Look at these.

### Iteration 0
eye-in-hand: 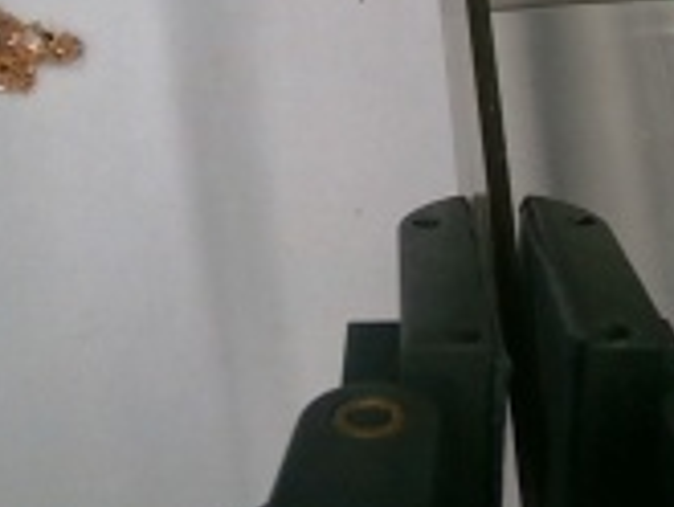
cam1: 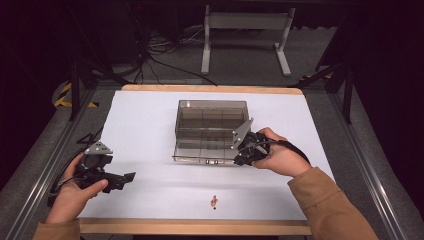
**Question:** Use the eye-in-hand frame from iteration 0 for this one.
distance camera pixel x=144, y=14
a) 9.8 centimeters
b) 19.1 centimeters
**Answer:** b


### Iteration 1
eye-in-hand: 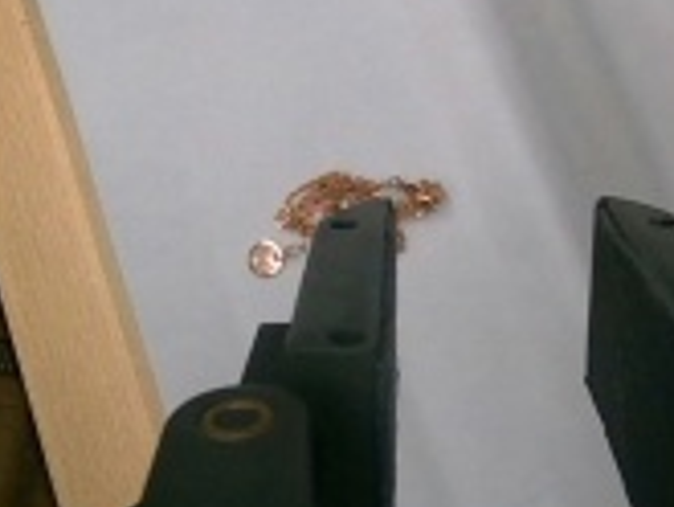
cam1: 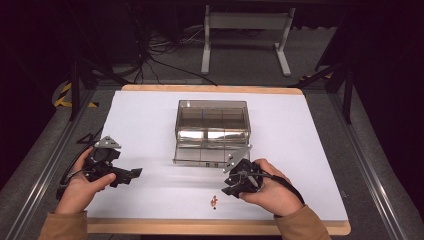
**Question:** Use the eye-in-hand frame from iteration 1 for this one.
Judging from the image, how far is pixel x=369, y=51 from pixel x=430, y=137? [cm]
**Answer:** 2.2 centimeters

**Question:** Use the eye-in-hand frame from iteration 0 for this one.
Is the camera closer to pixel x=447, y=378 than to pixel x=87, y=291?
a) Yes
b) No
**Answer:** a

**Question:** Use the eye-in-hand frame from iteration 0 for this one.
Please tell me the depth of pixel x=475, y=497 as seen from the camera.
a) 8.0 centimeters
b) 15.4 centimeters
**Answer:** a

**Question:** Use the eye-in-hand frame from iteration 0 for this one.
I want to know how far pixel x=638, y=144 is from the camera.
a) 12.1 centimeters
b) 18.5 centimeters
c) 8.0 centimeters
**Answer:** b

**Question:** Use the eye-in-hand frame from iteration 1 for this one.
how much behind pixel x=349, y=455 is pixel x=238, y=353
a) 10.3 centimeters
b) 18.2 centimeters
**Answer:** a

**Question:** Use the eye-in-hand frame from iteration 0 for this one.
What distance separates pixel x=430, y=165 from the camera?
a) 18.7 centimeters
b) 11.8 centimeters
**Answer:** a

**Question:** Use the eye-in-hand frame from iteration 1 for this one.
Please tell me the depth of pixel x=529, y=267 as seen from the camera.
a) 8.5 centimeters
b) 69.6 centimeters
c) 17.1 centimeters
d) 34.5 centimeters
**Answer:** c

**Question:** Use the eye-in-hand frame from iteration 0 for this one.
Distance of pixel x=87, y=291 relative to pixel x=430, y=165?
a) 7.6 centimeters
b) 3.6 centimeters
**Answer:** a

